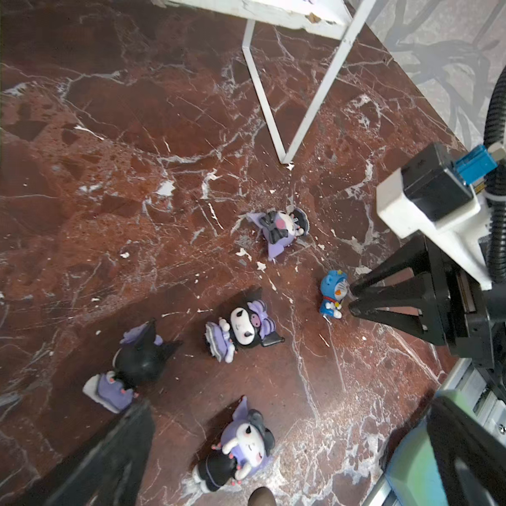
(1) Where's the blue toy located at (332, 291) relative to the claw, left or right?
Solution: right
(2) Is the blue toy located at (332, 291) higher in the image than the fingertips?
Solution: yes
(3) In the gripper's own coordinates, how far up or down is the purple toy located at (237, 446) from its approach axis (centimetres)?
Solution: down 12.2
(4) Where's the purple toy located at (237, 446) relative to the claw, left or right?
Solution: left
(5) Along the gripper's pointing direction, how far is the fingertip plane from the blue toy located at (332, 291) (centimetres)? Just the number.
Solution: 19.6
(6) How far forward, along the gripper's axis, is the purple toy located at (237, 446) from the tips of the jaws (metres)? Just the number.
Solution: 0.064
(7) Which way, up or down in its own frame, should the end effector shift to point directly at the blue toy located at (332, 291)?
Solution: down
